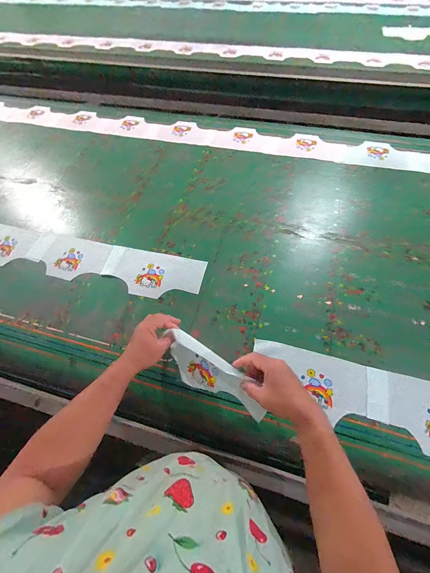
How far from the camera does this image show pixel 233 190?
885 millimetres

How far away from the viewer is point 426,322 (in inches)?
24.82

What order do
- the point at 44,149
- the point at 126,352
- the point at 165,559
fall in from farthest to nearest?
the point at 44,149 > the point at 126,352 > the point at 165,559

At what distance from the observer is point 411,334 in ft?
2.03

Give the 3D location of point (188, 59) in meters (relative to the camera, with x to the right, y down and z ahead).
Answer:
(-0.147, -1.282, 1.413)

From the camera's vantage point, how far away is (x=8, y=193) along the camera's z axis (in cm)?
93.9

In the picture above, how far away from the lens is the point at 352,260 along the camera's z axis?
2.419 ft

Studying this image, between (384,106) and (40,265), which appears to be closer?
(40,265)

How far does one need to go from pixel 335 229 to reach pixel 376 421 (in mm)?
535

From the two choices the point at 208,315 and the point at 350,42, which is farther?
the point at 350,42

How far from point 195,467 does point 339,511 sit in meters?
0.22

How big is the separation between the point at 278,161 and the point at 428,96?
849 mm

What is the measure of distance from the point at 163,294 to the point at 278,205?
479mm

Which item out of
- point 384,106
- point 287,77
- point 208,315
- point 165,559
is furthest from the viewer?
point 287,77

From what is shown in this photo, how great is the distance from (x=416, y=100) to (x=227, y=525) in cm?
169.6

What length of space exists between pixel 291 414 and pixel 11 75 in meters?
2.44

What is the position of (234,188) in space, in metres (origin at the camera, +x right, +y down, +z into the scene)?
(0.071, -0.350, 0.891)

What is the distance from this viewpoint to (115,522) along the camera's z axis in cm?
26.6

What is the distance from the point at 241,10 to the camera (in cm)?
164.9

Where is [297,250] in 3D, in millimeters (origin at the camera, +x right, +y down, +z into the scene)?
(247, -108, 751)

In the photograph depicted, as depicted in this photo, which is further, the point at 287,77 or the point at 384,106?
the point at 287,77

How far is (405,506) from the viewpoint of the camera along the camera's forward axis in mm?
484

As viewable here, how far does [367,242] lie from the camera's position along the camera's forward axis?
0.76 meters
